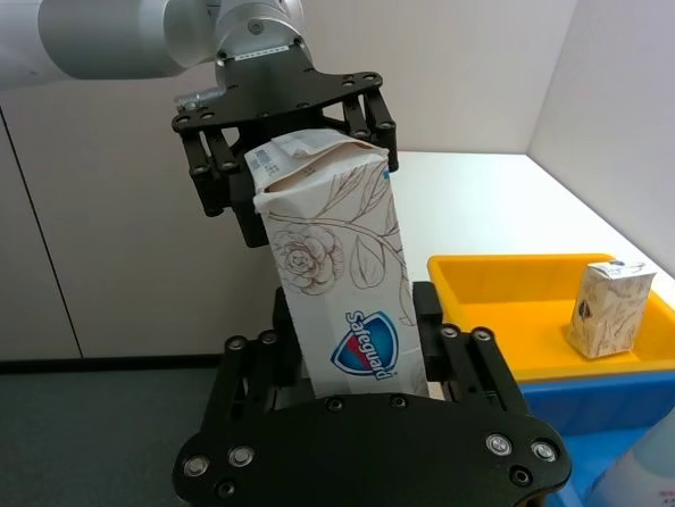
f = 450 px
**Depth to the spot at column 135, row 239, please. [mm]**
Approximately 995 millimeters

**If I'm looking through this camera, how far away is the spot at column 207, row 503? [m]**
Approximately 0.102 meters

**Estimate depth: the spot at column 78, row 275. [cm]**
Approximately 103.9 centimeters

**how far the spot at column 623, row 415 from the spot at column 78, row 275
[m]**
Approximately 1.077 meters

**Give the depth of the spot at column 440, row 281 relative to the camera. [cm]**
Approximately 47.8 centimeters

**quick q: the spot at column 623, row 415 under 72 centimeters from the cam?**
Yes

